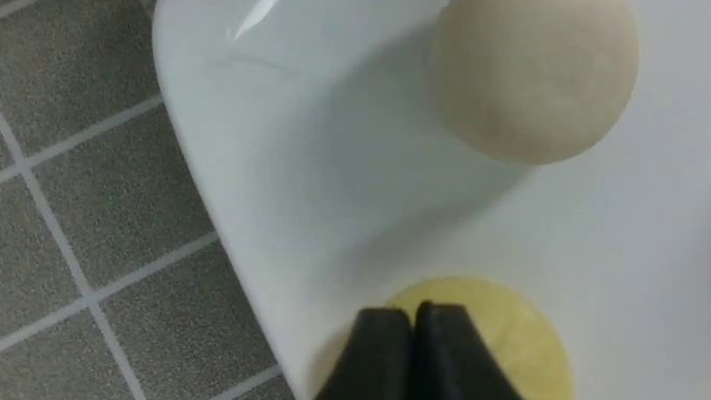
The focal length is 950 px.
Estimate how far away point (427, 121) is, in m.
0.262
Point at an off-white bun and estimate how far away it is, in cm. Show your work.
Position in the image: (534, 55)
Edge pixels: (431, 48), (637, 67)
Span in pixels = √((637 - 431)² + (67 - 48)²) = 207 px
True span ≈ 5.0 cm
Depth = focal length · true span / span in pixels = 950 · 5.0 / 207 = 22.9 cm
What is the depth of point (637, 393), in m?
0.263
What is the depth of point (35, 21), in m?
0.264
